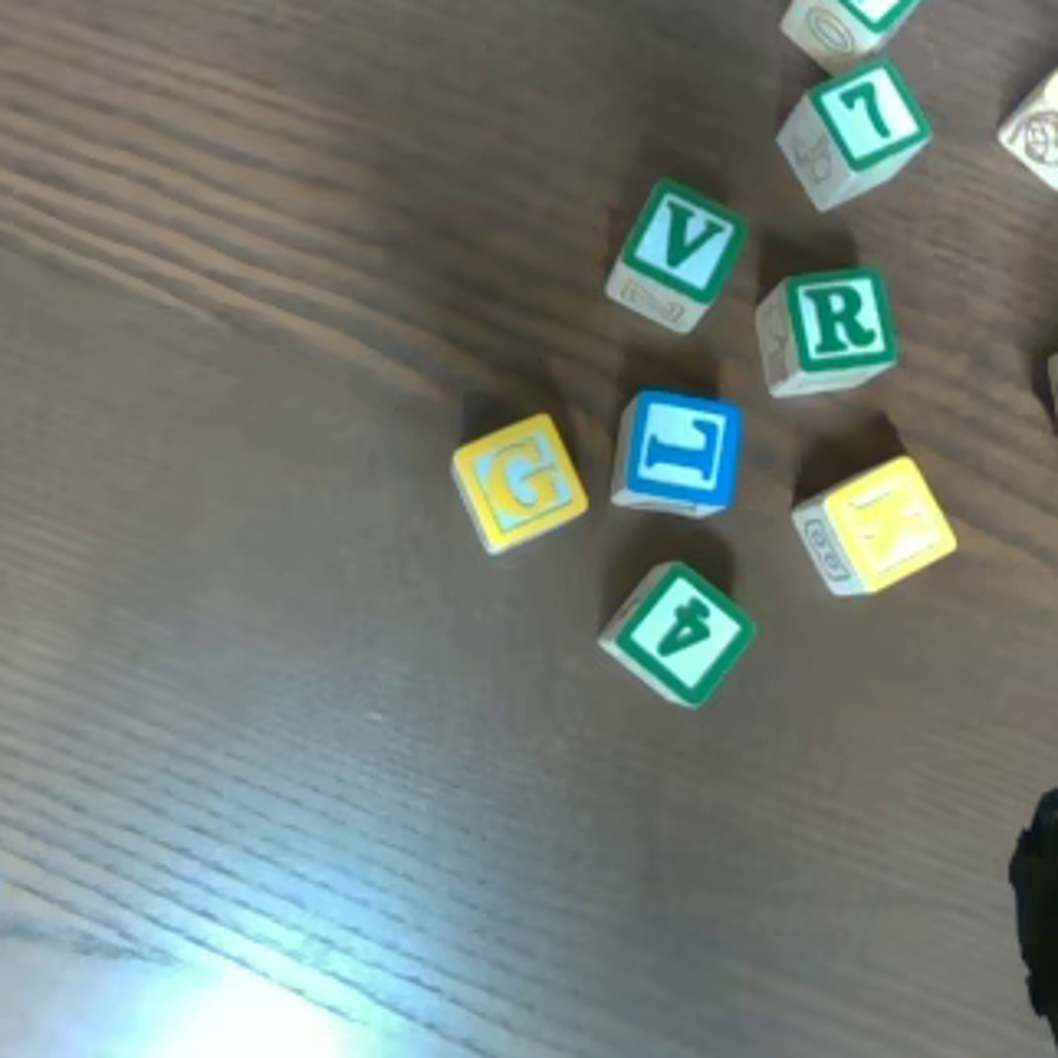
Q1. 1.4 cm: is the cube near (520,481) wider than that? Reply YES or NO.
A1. YES

